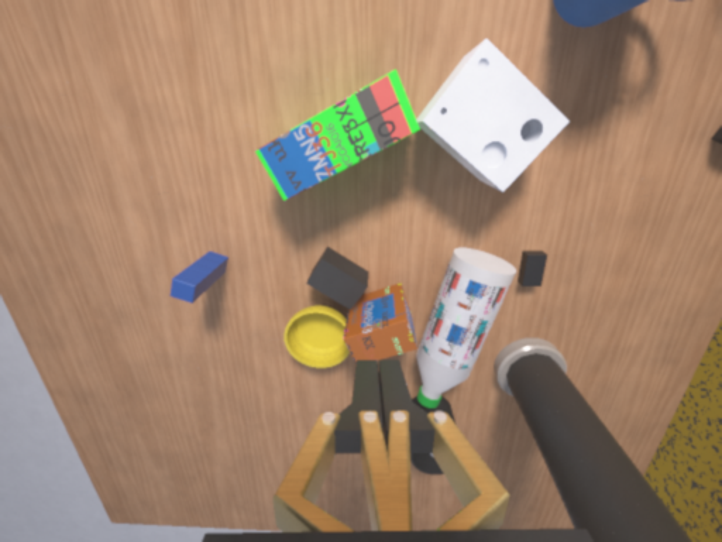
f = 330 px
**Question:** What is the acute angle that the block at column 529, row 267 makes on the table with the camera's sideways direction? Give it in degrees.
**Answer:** 88

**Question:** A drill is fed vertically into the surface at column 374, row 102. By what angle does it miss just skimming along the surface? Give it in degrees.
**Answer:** 90

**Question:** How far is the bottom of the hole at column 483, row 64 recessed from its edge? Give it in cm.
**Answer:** 0.3

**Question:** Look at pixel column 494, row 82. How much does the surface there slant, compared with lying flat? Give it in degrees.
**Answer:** 0

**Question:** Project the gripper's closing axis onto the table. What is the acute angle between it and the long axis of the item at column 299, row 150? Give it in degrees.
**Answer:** 27

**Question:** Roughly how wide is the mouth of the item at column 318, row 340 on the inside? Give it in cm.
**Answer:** 8.0

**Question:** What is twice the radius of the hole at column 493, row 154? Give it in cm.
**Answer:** 2.2

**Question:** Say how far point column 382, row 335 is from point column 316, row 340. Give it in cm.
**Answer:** 13.8

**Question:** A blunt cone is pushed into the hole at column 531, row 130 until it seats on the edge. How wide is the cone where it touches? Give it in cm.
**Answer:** 1.9

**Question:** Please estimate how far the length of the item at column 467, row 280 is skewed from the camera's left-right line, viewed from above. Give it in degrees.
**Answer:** 77

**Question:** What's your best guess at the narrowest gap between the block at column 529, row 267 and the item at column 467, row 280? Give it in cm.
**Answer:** 2.4

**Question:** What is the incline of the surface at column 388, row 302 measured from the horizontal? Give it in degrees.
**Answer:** 90

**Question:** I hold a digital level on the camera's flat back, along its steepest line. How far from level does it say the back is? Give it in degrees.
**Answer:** 23

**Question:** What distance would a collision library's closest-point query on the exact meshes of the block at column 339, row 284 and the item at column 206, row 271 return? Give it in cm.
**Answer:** 10.7

